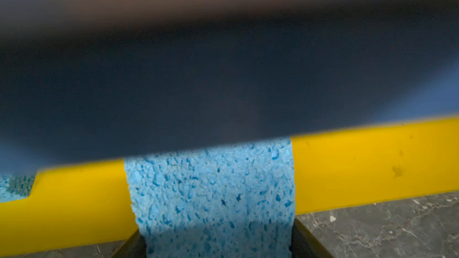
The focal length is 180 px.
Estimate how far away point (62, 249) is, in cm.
12.2
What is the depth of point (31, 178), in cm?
13.4
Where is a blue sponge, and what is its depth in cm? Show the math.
Pixel: (212, 199)
Edge pixels: (139, 230), (294, 210)
Size in pixels = sqrt((294 - 139)^2 + (230 - 210)^2) = 156 px
True size ≈ 6.5 cm
Depth = focal length * true size / size in pixels = 180 * 6.5 / 156 = 7.5 cm
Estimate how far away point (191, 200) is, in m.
0.07
